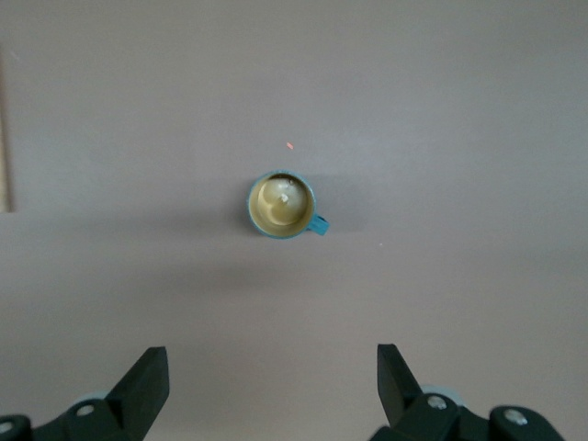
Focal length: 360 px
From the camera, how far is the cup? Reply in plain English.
About 0.517 meters from the camera.

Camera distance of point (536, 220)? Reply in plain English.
0.521 meters.

